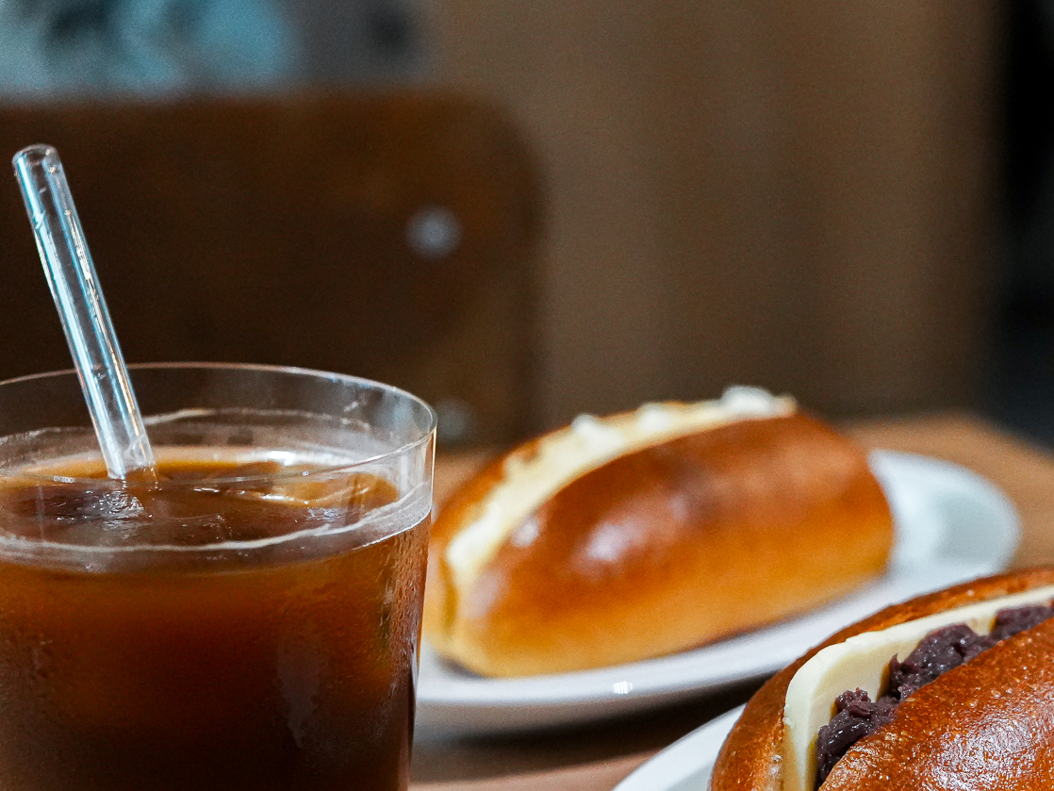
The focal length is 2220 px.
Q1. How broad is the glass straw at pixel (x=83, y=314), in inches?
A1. 0.3 inches

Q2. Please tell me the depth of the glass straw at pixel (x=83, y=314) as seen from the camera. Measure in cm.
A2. 42.3 centimeters

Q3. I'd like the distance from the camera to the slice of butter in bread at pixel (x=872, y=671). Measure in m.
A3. 0.455 meters

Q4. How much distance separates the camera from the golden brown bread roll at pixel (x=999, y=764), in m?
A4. 0.431 meters

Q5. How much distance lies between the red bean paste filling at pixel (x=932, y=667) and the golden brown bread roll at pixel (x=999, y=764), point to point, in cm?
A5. 3.2 centimeters

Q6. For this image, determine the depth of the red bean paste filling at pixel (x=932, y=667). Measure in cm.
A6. 45.6 centimeters

